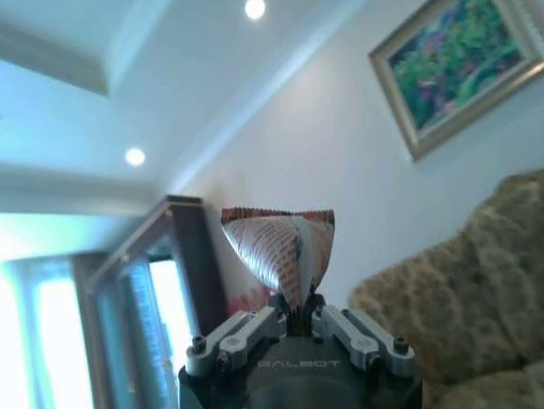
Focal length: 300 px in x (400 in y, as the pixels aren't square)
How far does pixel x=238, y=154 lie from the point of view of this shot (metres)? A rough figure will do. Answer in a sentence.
From the viewpoint of this photo, pixel x=238, y=154 is 2.8 m away.
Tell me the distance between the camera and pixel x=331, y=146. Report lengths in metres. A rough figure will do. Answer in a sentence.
Pixel x=331, y=146 appears at a camera distance of 2.3 m.
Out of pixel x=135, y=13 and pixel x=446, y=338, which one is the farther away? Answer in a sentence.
Looking at pixel x=135, y=13 and pixel x=446, y=338, the one further back is pixel x=135, y=13.
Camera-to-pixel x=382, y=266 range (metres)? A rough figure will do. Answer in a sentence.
The scene depth at pixel x=382, y=266 is 2.0 m.
